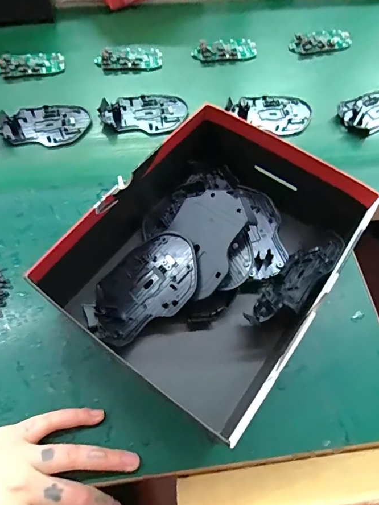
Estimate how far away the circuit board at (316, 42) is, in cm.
55.2
